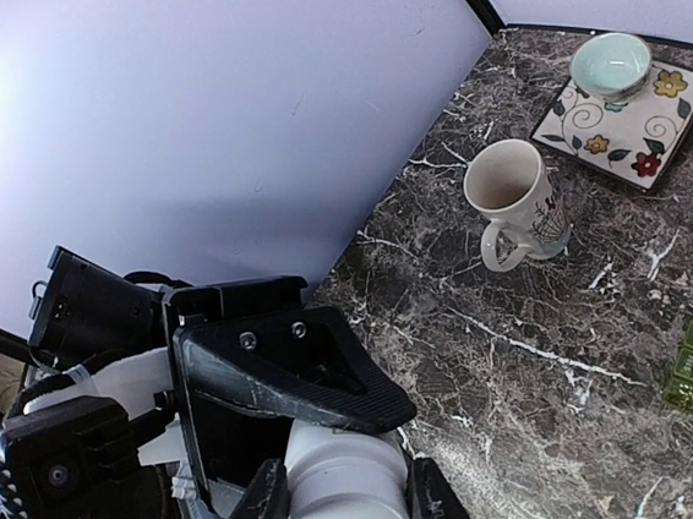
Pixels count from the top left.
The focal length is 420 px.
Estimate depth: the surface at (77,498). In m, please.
0.100m
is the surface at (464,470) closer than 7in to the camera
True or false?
false
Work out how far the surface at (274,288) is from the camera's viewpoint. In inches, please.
6.9in
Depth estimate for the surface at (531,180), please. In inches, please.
16.8in
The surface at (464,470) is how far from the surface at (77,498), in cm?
43.9cm
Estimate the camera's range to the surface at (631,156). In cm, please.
43.3cm
